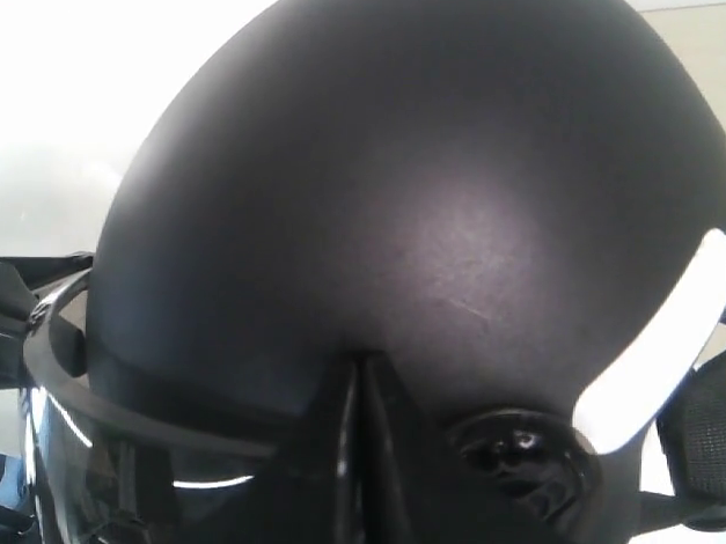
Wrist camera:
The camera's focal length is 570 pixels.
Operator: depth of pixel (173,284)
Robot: 13.4 cm
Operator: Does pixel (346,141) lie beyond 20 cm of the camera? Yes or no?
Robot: no
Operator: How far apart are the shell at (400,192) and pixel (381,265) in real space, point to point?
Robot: 1.6 cm
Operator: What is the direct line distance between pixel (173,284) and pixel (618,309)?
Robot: 10.0 cm
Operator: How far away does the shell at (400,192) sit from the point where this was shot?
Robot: 12.3 cm
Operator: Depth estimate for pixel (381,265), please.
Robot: 12.2 cm
